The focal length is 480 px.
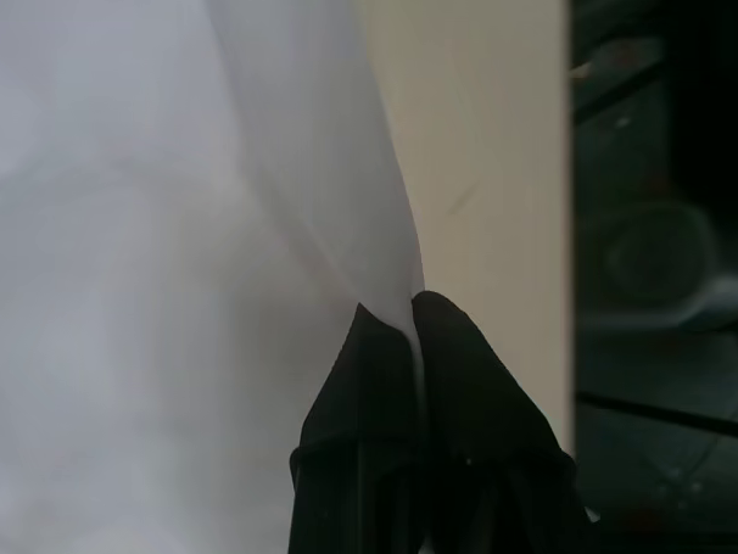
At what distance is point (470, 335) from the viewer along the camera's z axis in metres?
0.07

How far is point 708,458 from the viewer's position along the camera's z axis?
856mm

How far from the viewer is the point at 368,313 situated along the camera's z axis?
7.7 centimetres

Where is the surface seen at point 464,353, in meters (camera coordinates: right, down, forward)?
(0.014, 0.011, 0.069)

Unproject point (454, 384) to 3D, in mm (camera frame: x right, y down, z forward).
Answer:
(12, 15, 65)

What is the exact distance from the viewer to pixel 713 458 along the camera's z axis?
0.85m

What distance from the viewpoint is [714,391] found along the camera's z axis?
2.794 feet

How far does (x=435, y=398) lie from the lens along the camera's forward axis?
6.5cm

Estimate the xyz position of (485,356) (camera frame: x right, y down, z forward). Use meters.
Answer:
(0.017, 0.011, 0.069)

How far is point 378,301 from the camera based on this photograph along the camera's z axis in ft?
0.27

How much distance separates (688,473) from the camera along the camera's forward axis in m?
0.86

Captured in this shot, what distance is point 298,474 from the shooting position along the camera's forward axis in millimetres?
61
